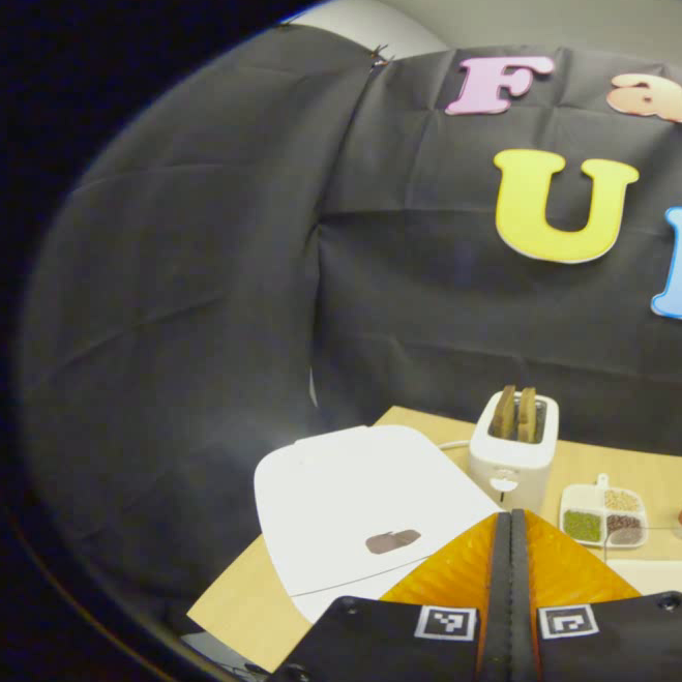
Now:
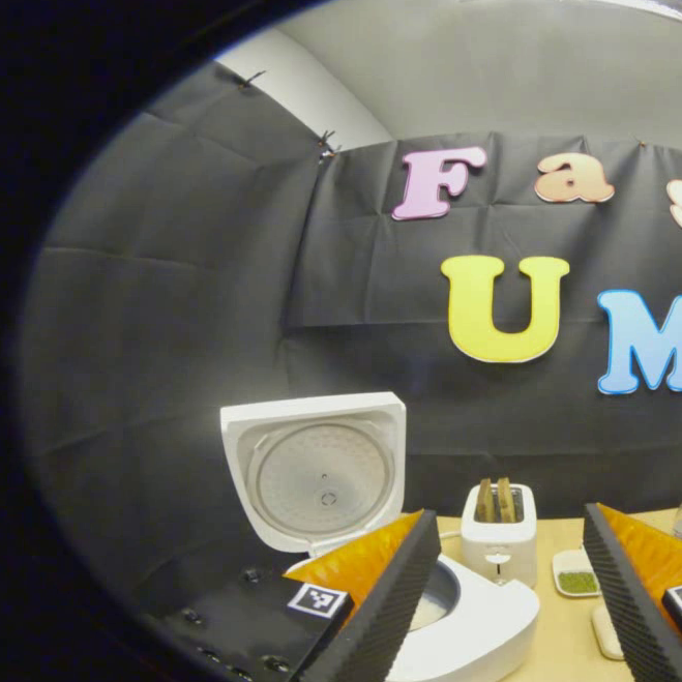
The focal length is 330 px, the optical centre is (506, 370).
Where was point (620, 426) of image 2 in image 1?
[667, 354]
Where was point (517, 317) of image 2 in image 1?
[574, 216]
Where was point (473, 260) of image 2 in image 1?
[531, 154]
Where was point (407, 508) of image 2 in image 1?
[423, 408]
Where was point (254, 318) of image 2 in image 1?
[285, 207]
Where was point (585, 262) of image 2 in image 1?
[656, 175]
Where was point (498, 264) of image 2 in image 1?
[558, 161]
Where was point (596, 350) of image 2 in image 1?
[656, 266]
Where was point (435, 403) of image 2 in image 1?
[470, 295]
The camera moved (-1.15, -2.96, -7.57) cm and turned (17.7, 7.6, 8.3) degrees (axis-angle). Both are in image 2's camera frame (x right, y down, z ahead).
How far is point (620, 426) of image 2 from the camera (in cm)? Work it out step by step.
Match in image 1: (667, 354)
Lens distortion: too large to triangulate
Depth: about 89.2 cm
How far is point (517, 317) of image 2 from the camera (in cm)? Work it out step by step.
Match in image 1: (574, 216)
Lens distortion: too large to triangulate
Depth: about 91.2 cm
